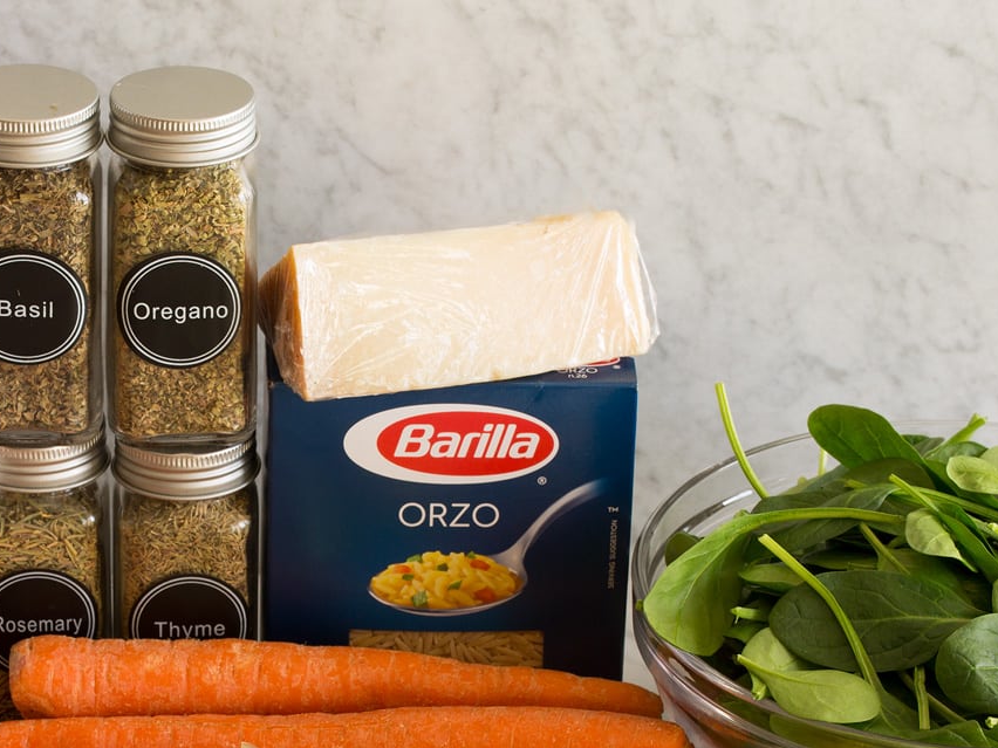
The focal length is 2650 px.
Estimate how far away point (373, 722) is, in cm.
83.7
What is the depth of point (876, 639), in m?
0.781
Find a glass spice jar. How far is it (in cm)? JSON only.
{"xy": [25, 255], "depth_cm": 81.4}
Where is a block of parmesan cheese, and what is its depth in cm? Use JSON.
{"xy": [457, 306], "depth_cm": 83.3}
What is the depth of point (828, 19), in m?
0.881
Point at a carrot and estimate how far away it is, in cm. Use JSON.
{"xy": [350, 742], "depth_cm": 83.4}
